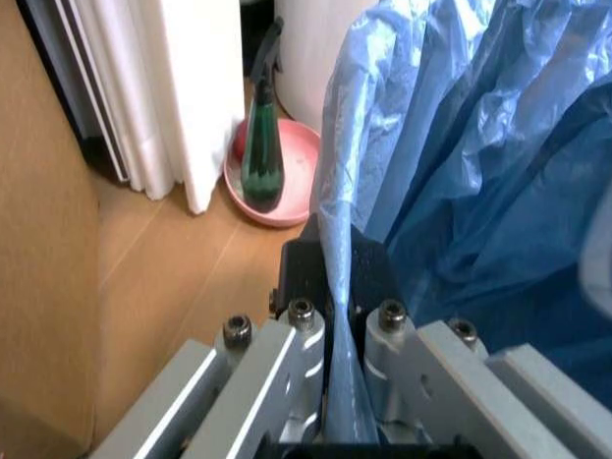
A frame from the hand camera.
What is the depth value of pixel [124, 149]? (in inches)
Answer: 19.8
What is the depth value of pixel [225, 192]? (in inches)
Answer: 23.0
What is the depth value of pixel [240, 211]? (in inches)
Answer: 22.4
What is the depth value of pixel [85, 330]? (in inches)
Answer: 15.5
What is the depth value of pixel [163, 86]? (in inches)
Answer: 17.0
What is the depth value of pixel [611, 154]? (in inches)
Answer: 7.1
